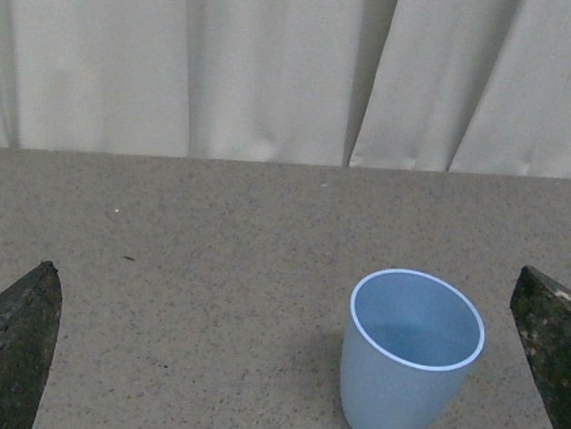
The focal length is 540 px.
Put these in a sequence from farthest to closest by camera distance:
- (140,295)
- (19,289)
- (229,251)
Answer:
(229,251), (140,295), (19,289)

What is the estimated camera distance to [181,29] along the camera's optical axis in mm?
557

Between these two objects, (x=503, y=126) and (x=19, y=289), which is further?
(x=503, y=126)

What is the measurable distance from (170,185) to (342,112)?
0.700 feet

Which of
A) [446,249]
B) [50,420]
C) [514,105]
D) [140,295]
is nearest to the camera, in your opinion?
[50,420]

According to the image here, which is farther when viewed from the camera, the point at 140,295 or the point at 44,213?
the point at 44,213

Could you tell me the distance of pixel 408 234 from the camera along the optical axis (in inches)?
22.85

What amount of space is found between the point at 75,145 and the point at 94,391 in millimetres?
353

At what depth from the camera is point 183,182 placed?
23.80 inches

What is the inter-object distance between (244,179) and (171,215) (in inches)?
4.23

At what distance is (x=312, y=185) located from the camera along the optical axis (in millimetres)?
631

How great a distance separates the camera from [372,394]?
0.341 meters

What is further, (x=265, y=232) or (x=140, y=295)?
(x=265, y=232)

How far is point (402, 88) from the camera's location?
2.002 feet

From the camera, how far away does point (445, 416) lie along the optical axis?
41.0cm

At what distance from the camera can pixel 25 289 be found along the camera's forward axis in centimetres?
8.4

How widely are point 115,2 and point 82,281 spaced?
11.32 inches

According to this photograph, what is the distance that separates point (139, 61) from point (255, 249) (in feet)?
0.802

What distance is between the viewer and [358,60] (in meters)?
0.602

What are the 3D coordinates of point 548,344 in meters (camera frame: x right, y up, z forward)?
(0.043, -0.021, 0.094)

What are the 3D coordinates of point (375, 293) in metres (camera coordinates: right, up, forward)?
(0.058, -0.052, 0.366)

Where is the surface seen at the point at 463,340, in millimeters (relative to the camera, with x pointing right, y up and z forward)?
(109, -77, 350)

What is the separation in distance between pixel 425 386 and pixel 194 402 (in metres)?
0.162
